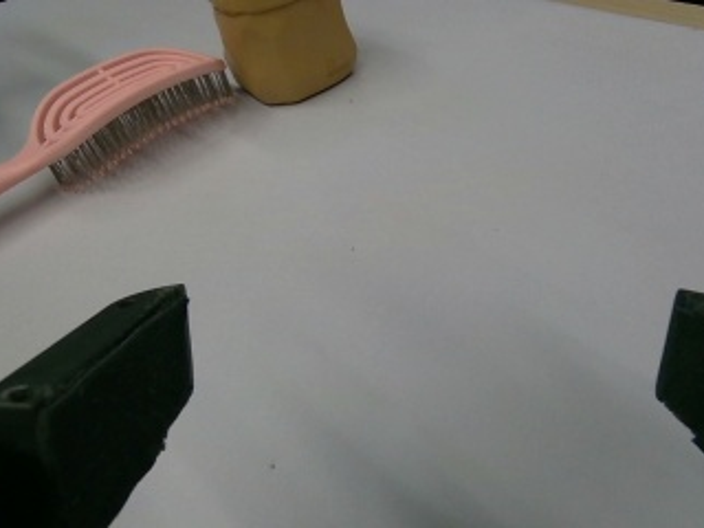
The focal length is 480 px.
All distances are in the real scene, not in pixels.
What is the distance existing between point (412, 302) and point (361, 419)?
5.1 cm

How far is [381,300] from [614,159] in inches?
5.47

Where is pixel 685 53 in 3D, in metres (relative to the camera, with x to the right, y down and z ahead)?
(0.207, -0.131, 0.284)

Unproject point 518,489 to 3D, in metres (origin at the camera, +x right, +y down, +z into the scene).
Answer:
(0.050, 0.067, 0.140)

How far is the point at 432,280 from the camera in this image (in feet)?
0.646

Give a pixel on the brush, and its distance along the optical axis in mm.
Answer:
(84, 108), 272 mm

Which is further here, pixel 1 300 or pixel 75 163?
pixel 75 163

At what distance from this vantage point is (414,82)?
0.305 meters

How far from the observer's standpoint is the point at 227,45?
291 millimetres

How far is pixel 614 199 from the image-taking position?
0.691ft

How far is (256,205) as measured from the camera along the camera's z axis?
246mm

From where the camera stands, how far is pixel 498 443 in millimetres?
150

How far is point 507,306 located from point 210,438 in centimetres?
11.8

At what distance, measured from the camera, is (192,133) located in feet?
0.991

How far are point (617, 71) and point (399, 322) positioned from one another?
22.1 cm

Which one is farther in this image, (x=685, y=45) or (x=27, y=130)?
(x=27, y=130)

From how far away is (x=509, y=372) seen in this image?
0.164 meters

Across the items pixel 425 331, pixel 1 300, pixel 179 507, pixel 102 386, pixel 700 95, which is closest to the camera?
pixel 102 386
